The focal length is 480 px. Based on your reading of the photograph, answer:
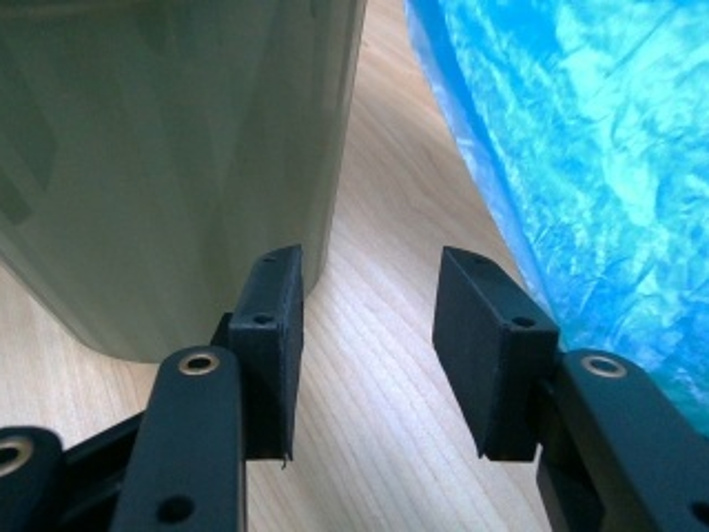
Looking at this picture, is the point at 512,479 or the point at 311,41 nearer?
the point at 311,41

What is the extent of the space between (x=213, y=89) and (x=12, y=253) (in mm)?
102

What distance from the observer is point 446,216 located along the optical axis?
30.9cm

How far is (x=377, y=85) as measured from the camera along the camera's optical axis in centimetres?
41.2

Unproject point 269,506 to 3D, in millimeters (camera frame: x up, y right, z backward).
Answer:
(-96, -34, -189)

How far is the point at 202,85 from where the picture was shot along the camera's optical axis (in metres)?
0.123

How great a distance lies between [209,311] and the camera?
0.203 meters

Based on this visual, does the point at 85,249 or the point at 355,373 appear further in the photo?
the point at 355,373

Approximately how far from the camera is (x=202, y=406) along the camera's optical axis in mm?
59

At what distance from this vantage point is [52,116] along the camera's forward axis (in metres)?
0.115

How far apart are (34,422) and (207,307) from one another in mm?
95

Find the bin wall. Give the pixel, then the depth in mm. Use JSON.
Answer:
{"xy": [109, 167], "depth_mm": 132}

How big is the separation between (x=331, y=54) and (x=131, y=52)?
64 mm

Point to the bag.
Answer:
[652,167]

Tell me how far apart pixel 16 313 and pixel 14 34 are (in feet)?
0.630

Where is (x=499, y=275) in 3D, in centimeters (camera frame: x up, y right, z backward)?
(-0.2, 2.7, -9.1)

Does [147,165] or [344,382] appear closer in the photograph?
[147,165]

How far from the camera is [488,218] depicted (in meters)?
0.309

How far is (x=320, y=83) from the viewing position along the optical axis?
0.154m
